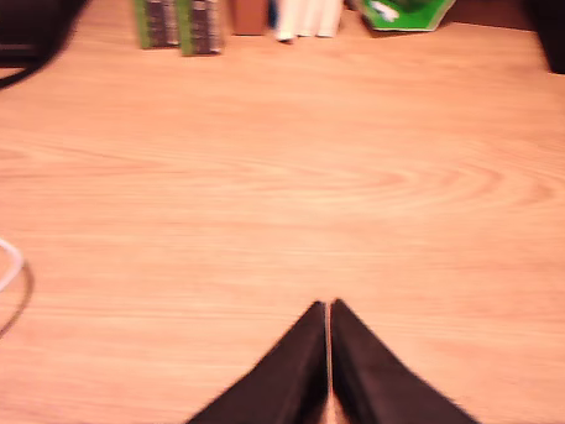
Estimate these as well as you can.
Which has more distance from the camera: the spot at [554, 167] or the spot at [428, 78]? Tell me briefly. The spot at [428, 78] is deeper.
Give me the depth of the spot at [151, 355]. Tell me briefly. Depth: 252 mm.
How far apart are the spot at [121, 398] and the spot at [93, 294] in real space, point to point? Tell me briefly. Straight line: 59 mm.
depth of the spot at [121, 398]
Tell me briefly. 237 mm.
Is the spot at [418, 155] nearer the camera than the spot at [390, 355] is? nope
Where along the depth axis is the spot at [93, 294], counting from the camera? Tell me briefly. It's roughly 276 mm from the lens.
